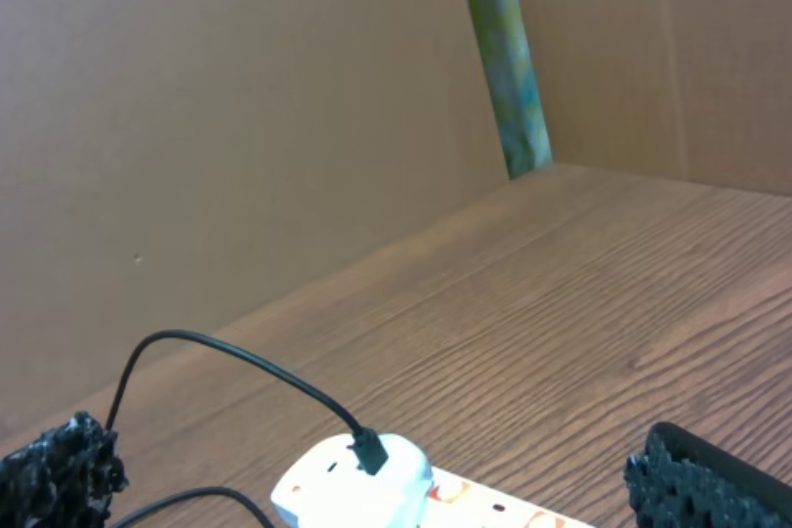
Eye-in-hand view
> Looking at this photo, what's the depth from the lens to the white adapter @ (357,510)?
10.3 inches
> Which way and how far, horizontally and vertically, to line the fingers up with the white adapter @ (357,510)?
0.5 inches left and 6.0 inches down
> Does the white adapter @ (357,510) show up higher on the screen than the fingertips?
no
